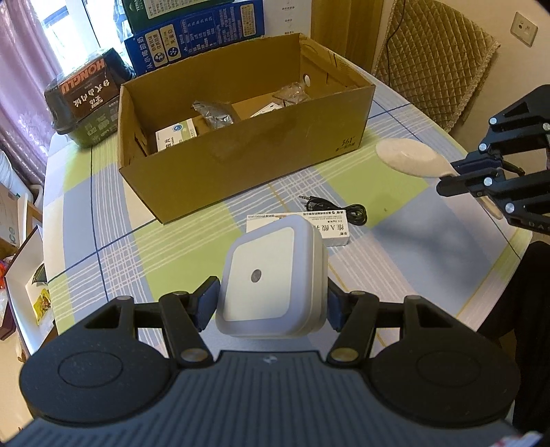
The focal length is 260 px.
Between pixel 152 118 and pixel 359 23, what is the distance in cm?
92.3

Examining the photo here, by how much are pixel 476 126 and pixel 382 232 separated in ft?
2.734

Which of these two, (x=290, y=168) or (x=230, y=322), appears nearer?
(x=230, y=322)

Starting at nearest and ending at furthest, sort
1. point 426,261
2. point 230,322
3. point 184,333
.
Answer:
point 184,333, point 230,322, point 426,261

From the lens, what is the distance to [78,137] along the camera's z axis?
39.2 centimetres

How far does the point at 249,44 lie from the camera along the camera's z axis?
368mm

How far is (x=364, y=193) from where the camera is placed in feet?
1.162

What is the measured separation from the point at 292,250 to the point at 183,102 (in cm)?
39.8

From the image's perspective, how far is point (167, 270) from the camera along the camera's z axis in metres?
0.305

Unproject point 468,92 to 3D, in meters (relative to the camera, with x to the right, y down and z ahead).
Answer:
(0.678, -0.432, 0.603)

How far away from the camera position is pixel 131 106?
34.0 cm

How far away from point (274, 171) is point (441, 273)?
0.273 meters

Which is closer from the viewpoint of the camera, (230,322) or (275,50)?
(230,322)

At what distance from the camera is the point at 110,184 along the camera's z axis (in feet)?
1.260

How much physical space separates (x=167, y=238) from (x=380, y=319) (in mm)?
303

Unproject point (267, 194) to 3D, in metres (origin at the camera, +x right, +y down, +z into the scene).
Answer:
(-0.006, -0.033, 0.357)

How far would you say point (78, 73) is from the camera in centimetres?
30.3

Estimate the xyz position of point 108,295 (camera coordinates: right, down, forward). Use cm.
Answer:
(-22.4, 10.6, 29.0)

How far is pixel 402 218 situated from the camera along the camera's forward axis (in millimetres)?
327

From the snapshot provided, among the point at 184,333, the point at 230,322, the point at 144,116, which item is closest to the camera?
the point at 184,333

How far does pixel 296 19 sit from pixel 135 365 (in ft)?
2.142

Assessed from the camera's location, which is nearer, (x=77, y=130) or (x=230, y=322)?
(x=230, y=322)

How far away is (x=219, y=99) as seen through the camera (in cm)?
43.9
